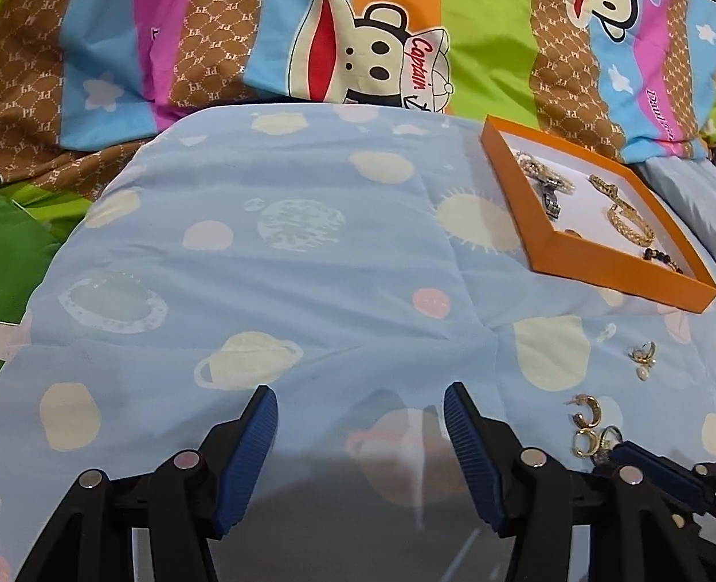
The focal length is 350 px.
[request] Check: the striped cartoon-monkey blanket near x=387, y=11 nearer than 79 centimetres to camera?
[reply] yes
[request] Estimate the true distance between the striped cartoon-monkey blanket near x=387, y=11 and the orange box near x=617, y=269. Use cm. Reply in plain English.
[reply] Roughly 40.0 centimetres.
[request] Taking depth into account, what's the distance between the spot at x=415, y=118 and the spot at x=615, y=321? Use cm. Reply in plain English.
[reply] Close to 27.0 centimetres.
